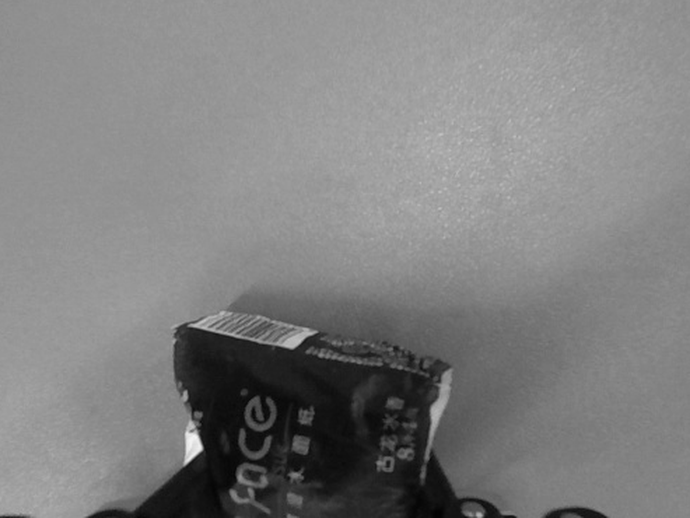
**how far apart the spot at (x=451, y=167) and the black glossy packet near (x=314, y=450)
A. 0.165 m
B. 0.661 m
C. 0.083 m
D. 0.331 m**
C

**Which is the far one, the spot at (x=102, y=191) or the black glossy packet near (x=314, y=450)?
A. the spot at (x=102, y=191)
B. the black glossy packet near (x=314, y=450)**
A

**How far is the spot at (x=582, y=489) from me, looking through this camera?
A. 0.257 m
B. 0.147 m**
B

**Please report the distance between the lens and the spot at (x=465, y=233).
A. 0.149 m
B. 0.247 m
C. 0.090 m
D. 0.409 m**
A

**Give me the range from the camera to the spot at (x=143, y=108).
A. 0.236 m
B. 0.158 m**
B

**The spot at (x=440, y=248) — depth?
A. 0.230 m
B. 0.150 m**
B

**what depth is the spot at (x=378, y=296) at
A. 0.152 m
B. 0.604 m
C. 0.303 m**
A

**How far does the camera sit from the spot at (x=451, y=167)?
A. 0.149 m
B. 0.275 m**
A

